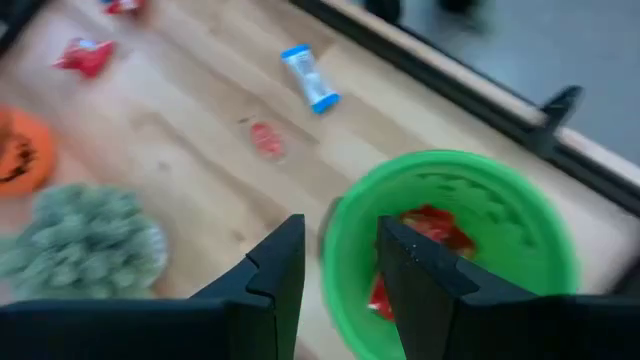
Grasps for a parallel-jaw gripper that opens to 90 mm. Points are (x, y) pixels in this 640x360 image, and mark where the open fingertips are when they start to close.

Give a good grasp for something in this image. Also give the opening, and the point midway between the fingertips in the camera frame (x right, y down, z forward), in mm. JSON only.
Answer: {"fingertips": [[80, 83], [94, 37]], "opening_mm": 74, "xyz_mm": [-345, -176, 482]}

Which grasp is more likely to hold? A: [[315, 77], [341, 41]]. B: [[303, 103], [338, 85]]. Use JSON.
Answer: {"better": "B", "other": "finger_hits_object"}

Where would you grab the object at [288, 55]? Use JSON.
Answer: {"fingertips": [[293, 90], [328, 69]]}

